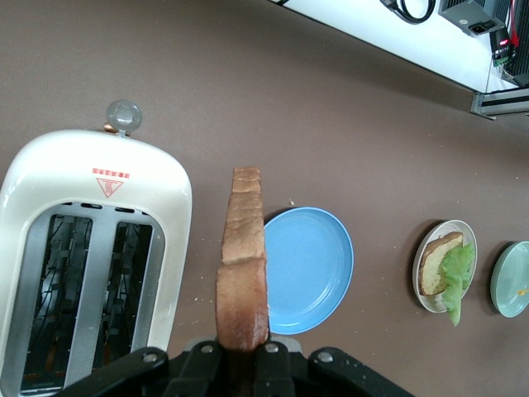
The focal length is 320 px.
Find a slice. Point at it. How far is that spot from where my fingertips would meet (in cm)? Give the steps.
Where the fingertips would meet: pixel (247, 323), depth ≈ 16.4 cm
Slice: pixel (432, 283), depth ≈ 63.8 cm
Ahead = object depth - fingertip depth = 63.8 - 16.4 = 47.4 cm
Right of the fingertips ≈ 34.1 cm
Down from the fingertips ≈ 10.0 cm
Straight-line distance = sqrt(ahead^2 + right^2 + down^2) = sqrt(47.4^2 + 34.1^2 + 10.0^2) = 59.2 cm
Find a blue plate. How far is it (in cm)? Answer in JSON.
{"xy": [309, 247], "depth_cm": 50.5}
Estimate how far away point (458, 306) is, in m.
0.615
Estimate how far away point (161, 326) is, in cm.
25.5
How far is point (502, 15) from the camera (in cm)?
58.7
